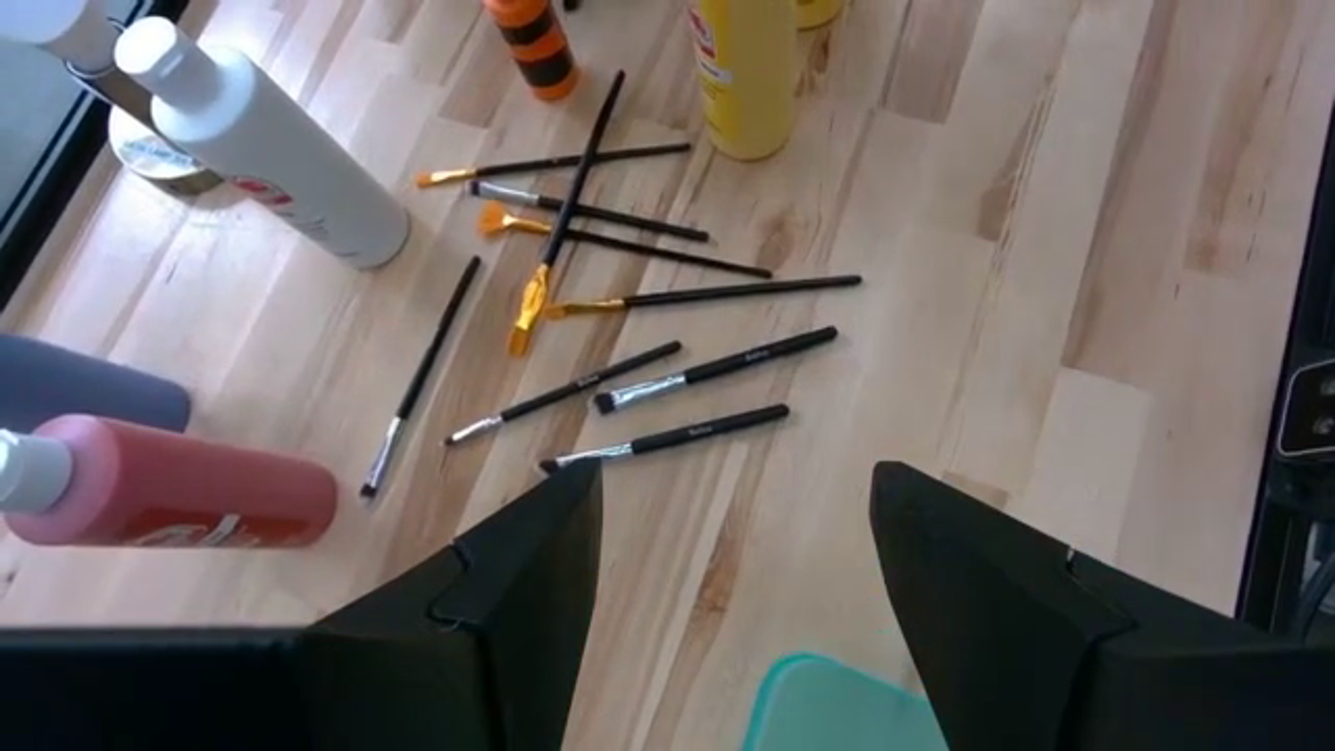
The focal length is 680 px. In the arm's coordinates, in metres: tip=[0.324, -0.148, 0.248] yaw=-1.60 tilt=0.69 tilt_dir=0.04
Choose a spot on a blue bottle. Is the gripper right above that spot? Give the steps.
Blue bottle: pixel (57, 382)
Where the gripper would land: (723, 582)
Gap right in the image ≈ -0.329 m
Gap up in the image ≈ 0.092 m
Image right, in the arm's axes = (cos(yaw), sin(yaw)) = (cos(-1.60), sin(-1.60)) = (-0.029, -1.000)
Image up, in the arm's axes = (-sin(yaw), cos(yaw)) = (1.000, -0.029)
Move = gap right * image right + gap up * image up = -0.329 * (-0.029, -1.000) + 0.092 * (1.000, -0.029) = (0.102, 0.326) m
Target = tip + move = (0.324, -0.148) + (0.102, 0.326) = (0.426, 0.178) m
Distance to move = sqrt(0.102^2 + 0.326^2) = 0.342 m
Lined up (within 0.02 m)? 0.342 >= 0.02, so no
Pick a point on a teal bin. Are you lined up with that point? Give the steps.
Teal bin: pixel (827, 708)
Where the gripper would land: (723, 582)
Gap right in the image ≈ 0.047 m
Gap up in the image ≈ -0.058 m
Image right, in the arm's axes = (cos(yaw), sin(yaw)) = (cos(-1.60), sin(-1.60)) = (-0.029, -1.000)
Image up, in the arm's axes = (-sin(yaw), cos(yaw)) = (1.000, -0.029)
Move = gap right * image right + gap up * image up = 0.047 * (-0.029, -1.000) + (-0.058) * (1.000, -0.029) = (-0.059, -0.045) m
Target = tip + move = (0.324, -0.148) + (-0.059, -0.045) = (0.265, -0.193) m
Distance to move = sqrt((-0.059)^2 + (-0.045)^2) = 0.074 m
Lined up (within 0.02 m)? 0.074 >= 0.02, so no
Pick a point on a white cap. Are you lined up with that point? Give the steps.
White cap: pixel (34, 457)
Where the gripper would land: (723, 582)
Gap right in the image ≈ -0.239 m
Gap up in the image ≈ 0.034 m
Image right, in the arm's axes = (cos(yaw), sin(yaw)) = (cos(-1.60), sin(-1.60)) = (-0.029, -1.000)
Image up, in the arm's axes = (-sin(yaw), cos(yaw)) = (1.000, -0.029)
Move = gap right * image right + gap up * image up = -0.239 * (-0.029, -1.000) + 0.034 * (1.000, -0.029) = (0.041, 0.238) m
Target = tip + move = (0.324, -0.148) + (0.041, 0.238) = (0.365, 0.090) m
Distance to move = sqrt(0.041^2 + 0.238^2) = 0.242 m
Lined up (within 0.02 m)? 0.242 >= 0.02, so no
